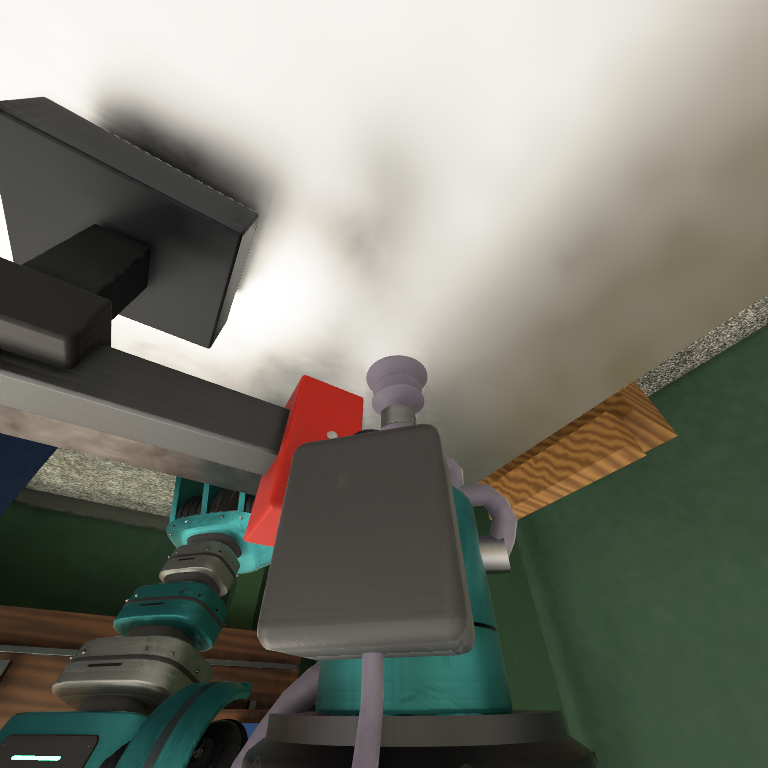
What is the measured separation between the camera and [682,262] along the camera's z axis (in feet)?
0.883

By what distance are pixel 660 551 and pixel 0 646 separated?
2.924 meters

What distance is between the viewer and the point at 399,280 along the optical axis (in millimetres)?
280

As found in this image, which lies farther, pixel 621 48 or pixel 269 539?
pixel 621 48

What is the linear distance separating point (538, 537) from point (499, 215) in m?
2.015

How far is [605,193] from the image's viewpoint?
23.4cm

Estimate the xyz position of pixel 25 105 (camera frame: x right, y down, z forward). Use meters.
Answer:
(-0.182, -0.141, 0.168)

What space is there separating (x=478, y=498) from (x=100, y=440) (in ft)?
1.734

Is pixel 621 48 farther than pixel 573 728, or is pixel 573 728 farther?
pixel 573 728

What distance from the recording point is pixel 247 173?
22.6 cm

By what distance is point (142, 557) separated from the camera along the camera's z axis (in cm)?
233.1

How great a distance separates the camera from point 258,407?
0.564ft

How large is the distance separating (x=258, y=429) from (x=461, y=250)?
0.203 m

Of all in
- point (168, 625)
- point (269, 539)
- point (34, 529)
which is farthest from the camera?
point (34, 529)

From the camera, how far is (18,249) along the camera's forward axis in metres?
0.201

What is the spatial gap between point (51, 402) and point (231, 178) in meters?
0.178

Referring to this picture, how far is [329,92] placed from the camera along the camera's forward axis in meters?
0.197

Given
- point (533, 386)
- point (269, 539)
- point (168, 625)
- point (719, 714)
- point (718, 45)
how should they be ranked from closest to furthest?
point (269, 539)
point (718, 45)
point (533, 386)
point (168, 625)
point (719, 714)

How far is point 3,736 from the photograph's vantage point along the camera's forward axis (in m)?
0.402

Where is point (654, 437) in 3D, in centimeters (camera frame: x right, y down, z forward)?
(98.7, 19.5, 120.9)

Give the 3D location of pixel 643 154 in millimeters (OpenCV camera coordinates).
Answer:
(171, -151, 218)

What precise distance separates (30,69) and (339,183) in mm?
181

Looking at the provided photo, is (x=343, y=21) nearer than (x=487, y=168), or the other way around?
(x=343, y=21)
